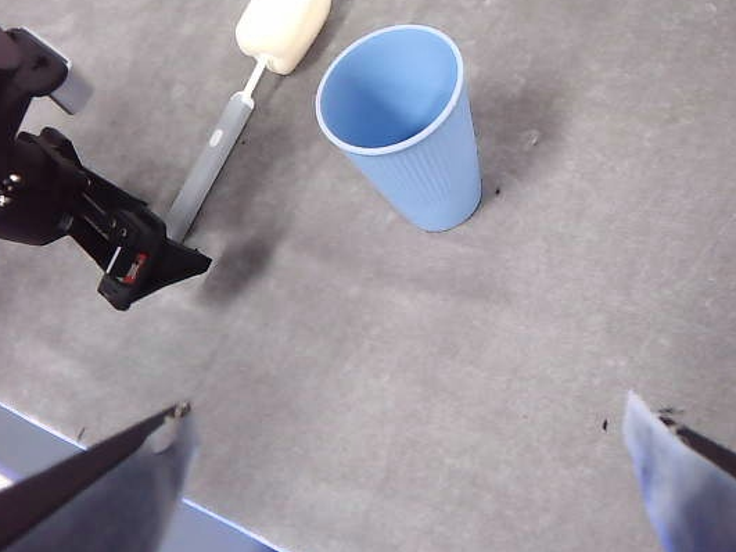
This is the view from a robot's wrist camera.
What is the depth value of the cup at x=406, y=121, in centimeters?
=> ~40 cm
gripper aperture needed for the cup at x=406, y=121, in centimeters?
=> ~8 cm
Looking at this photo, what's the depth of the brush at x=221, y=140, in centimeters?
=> ~49 cm
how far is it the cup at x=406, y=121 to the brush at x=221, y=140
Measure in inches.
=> ~7 in
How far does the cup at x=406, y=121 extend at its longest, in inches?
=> ~4 in
